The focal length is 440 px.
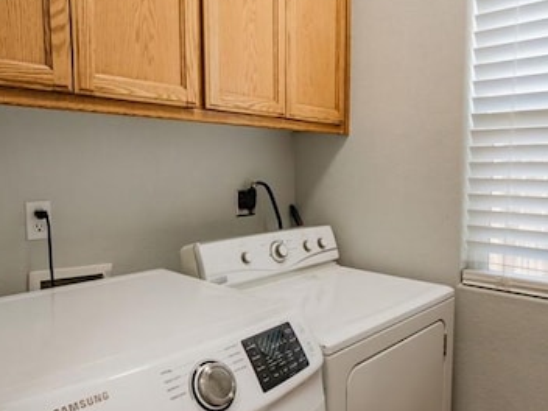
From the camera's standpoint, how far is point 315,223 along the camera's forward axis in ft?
6.95

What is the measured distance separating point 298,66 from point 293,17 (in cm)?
17

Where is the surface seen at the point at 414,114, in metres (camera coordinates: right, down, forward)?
(0.56, -0.36, 1.72)

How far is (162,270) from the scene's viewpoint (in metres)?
1.51

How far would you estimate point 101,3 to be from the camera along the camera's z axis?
1110 mm

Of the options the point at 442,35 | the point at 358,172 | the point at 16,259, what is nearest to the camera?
the point at 16,259

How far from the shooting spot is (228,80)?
1.42m

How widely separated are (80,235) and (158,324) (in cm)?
65

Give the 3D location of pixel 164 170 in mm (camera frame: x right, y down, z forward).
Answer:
(-417, -133, 1674)

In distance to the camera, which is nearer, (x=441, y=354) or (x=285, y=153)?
(x=441, y=354)

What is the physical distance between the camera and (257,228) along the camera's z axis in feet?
6.69

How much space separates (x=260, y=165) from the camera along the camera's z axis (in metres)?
2.04

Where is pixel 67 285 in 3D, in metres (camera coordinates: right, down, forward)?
(-0.62, 0.24, 1.33)

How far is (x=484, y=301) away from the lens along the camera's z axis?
1.58 meters

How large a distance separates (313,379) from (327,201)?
3.73 ft

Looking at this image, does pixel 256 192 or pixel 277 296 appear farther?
pixel 256 192

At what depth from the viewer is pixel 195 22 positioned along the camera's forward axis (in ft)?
4.30

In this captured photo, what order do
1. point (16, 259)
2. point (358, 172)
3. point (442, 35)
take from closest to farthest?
point (16, 259), point (442, 35), point (358, 172)

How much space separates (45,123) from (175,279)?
0.64 meters

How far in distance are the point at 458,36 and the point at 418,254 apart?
83cm

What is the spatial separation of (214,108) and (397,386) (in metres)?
1.02

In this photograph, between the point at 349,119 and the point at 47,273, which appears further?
the point at 349,119

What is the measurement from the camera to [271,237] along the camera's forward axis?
1.72 meters
